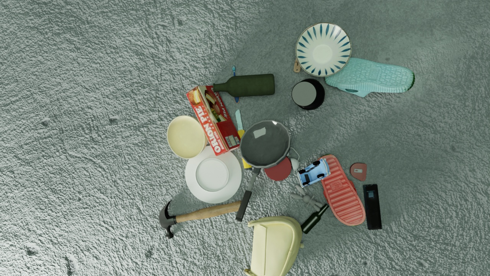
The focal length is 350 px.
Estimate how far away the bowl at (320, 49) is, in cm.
115.8
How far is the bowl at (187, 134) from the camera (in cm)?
122.6
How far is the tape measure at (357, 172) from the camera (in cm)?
117.0
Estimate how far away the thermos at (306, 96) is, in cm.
110.1
